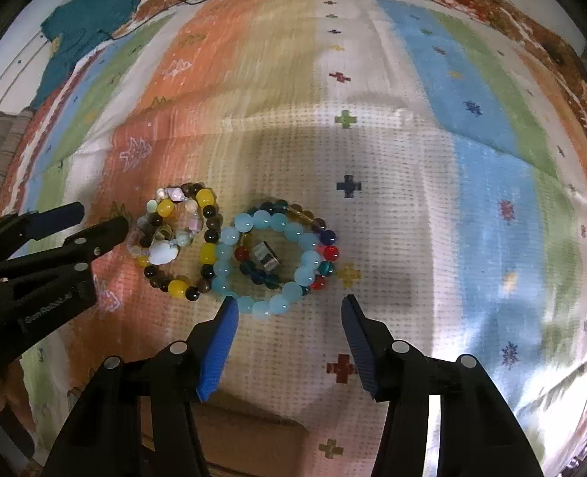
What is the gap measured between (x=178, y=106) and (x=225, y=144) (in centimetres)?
7.4

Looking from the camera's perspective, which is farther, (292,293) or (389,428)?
(292,293)

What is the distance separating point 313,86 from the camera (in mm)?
173

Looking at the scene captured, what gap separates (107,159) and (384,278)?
0.272 metres

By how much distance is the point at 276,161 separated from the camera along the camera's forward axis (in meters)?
0.163

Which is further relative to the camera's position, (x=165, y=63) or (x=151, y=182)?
(x=165, y=63)

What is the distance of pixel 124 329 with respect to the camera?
141 millimetres

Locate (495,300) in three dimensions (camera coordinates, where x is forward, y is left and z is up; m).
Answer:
(0.124, -0.148, -0.044)

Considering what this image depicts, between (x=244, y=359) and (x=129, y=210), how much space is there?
15.1 centimetres

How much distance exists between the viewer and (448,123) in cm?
16.0

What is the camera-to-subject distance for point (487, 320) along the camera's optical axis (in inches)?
4.78

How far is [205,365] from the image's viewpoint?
69mm

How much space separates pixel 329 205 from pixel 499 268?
14.0 centimetres

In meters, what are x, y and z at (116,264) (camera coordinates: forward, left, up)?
(0.154, 0.143, -0.020)

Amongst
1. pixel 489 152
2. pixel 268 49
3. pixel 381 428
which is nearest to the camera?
pixel 381 428

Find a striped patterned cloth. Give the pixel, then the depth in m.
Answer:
[411,145], 0.153 m

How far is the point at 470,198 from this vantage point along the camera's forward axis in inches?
5.54

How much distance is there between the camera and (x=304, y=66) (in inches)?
7.29
